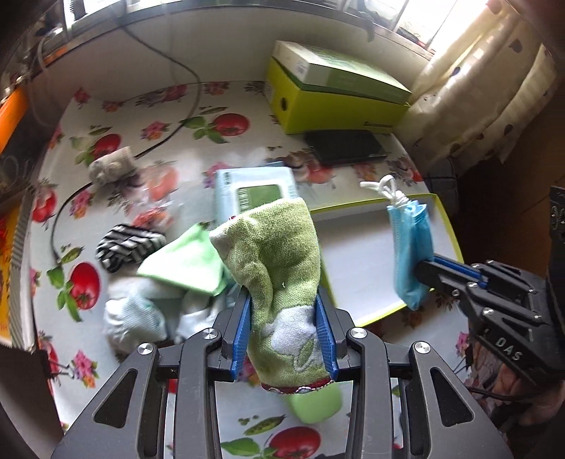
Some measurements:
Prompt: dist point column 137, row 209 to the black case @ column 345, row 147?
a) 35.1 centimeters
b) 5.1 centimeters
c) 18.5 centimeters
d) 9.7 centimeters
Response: a) 35.1 centimeters

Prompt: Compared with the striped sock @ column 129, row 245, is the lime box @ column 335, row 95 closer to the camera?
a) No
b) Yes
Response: a) No

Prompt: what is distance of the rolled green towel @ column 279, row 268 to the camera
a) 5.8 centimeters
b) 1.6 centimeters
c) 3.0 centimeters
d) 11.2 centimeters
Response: d) 11.2 centimeters

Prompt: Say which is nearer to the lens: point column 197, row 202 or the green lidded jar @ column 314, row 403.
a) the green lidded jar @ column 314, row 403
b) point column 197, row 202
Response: a) the green lidded jar @ column 314, row 403

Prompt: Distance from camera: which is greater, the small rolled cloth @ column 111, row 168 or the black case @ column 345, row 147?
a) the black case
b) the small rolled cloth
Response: a) the black case

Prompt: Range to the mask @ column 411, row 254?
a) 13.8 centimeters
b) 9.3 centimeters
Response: a) 13.8 centimeters

